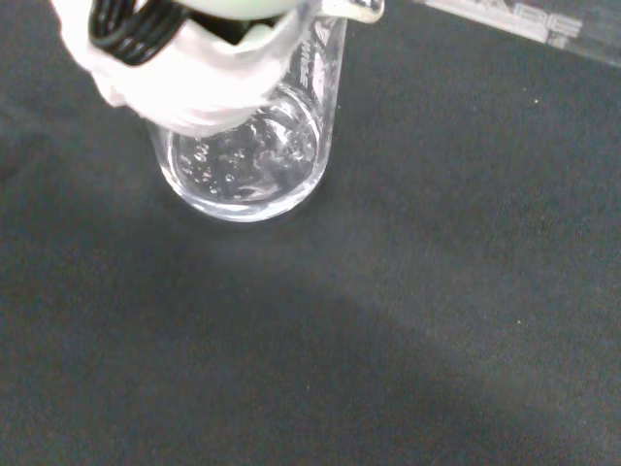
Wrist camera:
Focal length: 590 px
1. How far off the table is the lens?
about 7.5 inches
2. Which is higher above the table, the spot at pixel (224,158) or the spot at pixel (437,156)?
the spot at pixel (224,158)
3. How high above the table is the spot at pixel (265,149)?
about 1.0 inches
